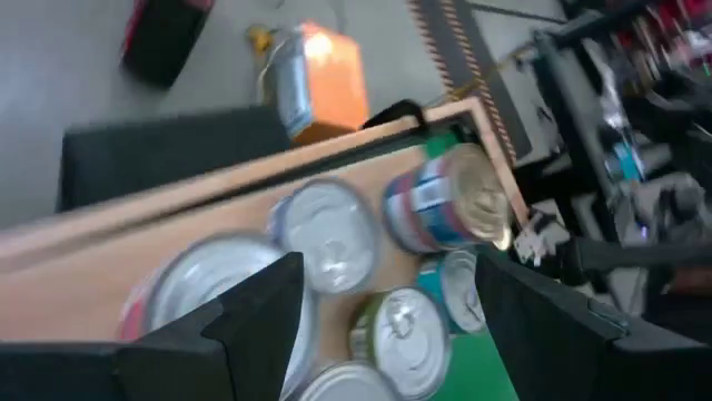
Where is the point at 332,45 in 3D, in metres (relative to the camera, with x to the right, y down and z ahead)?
(-0.111, -0.647, 1.466)

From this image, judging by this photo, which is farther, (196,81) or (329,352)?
(196,81)

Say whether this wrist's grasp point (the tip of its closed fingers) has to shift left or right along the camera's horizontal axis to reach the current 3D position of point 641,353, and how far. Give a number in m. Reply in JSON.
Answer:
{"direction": "right", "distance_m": 0.031}

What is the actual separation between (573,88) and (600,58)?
26.5 centimetres

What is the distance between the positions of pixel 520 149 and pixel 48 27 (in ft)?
9.564

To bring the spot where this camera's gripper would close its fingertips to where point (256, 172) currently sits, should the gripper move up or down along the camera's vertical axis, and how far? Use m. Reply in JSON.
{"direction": "up", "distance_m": 0.057}

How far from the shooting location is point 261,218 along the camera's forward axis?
0.838 feet

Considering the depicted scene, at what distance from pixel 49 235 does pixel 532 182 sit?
1.049 meters

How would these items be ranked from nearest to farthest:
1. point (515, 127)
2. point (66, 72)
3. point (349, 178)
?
point (349, 178), point (66, 72), point (515, 127)

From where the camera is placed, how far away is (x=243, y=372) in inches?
2.51

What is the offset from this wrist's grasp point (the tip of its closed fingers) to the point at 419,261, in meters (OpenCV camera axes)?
(0.049, 0.036, 0.240)

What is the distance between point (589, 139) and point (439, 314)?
832mm

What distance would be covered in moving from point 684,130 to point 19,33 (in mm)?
1497

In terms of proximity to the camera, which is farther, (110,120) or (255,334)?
(110,120)

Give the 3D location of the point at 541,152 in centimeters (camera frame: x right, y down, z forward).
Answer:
(161.0, -45.7, 316.8)

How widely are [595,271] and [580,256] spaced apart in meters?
0.036

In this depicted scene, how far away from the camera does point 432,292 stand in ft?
1.066

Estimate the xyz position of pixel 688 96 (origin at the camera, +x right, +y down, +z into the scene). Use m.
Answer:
(0.329, -0.107, 0.356)

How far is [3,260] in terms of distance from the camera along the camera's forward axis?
10.63 inches

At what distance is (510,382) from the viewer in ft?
2.107

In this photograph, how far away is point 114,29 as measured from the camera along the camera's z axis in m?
1.173

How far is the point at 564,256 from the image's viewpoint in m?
0.709

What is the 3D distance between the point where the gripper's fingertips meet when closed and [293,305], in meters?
0.033

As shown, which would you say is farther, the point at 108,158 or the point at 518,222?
the point at 518,222

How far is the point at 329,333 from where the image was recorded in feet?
0.876

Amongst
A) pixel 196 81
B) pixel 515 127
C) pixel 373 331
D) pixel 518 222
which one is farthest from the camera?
pixel 515 127

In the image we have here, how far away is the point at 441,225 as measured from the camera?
0.292 m
